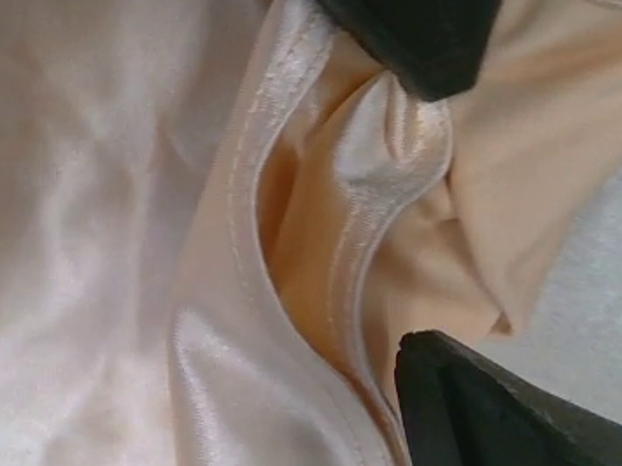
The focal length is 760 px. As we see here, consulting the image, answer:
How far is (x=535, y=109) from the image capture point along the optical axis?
0.14 metres

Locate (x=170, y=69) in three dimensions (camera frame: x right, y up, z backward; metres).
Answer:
(-0.031, 0.036, -0.165)

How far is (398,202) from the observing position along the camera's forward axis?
0.15 m

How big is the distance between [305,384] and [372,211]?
0.04m

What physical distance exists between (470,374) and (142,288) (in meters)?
0.09

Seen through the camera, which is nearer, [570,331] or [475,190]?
[475,190]

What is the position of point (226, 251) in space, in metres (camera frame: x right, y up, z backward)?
(-0.017, -0.004, -0.144)

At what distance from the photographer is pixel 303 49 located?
0.13m

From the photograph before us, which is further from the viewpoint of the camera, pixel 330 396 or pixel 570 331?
pixel 570 331

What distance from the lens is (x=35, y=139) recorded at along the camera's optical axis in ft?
0.55

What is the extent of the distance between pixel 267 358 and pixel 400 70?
61mm

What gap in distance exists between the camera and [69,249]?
179 millimetres

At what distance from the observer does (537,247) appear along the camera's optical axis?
15.8 centimetres

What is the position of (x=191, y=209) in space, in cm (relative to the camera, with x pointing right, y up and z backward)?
(-2.8, 0.6, -17.5)

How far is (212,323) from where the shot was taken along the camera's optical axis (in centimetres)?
15.0

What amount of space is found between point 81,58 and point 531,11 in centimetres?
9.4

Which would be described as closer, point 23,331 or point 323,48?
point 323,48

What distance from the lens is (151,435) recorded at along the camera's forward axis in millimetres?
195

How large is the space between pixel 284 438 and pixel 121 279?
0.191 feet

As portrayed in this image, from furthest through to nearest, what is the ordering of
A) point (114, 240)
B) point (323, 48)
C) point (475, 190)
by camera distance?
point (114, 240), point (475, 190), point (323, 48)

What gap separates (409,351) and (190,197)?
2.47 inches

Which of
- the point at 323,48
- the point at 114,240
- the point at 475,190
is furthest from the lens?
the point at 114,240

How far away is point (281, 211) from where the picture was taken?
0.17 meters
